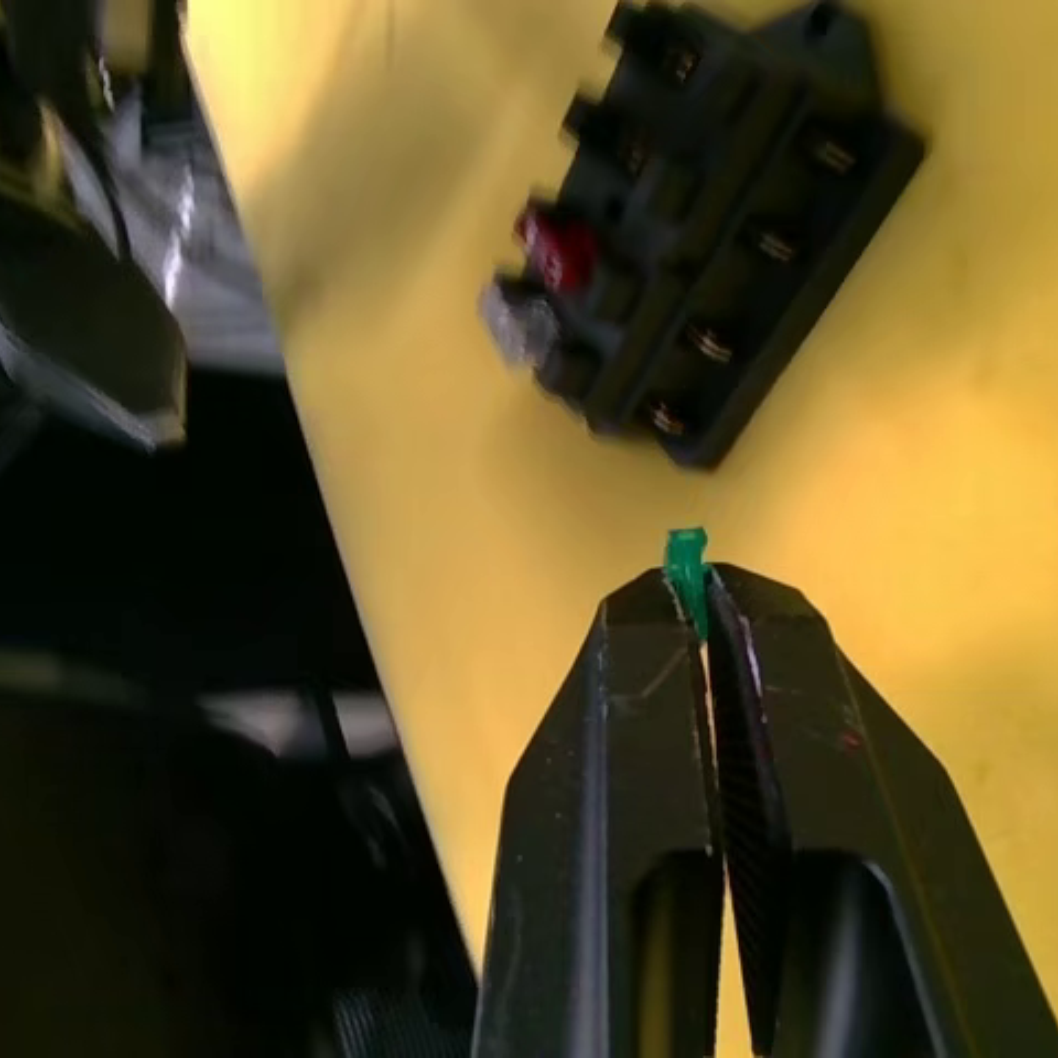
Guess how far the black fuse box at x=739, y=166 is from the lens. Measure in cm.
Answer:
12.8
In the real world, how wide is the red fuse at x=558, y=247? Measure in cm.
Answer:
1.1
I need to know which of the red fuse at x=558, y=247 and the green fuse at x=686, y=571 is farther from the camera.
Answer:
red fuse
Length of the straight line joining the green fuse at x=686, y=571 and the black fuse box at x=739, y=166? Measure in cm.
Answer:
6.8
